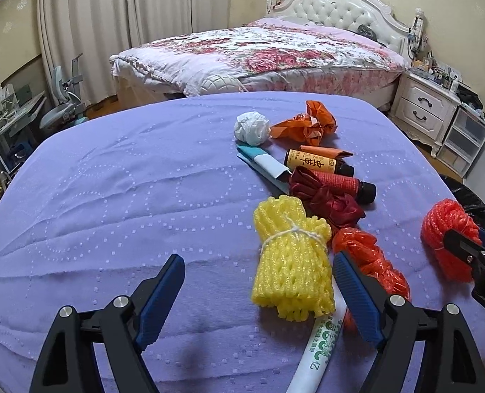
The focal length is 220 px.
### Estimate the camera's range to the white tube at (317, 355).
95 mm

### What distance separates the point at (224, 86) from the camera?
418 mm

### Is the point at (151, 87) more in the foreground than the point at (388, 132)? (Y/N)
N

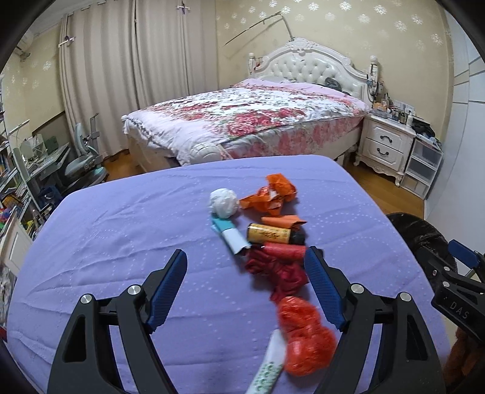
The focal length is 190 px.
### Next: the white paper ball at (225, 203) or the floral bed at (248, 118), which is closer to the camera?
the white paper ball

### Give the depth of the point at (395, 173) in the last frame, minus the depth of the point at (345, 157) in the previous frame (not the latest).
1056 mm

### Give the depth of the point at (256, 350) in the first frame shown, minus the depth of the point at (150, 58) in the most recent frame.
-1618 mm

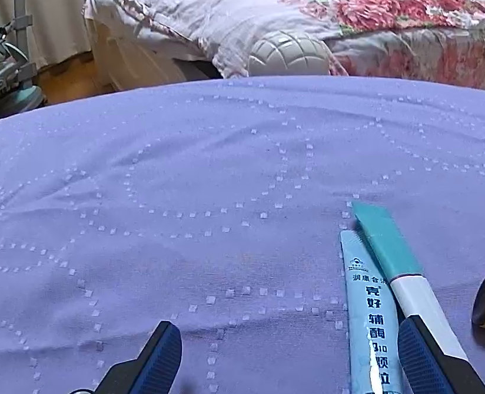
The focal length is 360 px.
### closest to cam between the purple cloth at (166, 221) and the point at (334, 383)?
the point at (334, 383)

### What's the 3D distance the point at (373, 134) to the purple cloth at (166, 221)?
142 mm

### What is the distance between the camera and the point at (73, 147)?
256 mm

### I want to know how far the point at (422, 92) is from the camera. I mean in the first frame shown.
1063 mm

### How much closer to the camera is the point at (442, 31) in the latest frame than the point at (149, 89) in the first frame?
195 mm

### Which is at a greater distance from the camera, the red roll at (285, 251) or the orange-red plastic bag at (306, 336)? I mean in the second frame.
the red roll

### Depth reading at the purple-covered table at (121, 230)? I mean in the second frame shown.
253 mm

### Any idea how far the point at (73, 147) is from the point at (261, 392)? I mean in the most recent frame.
225 mm

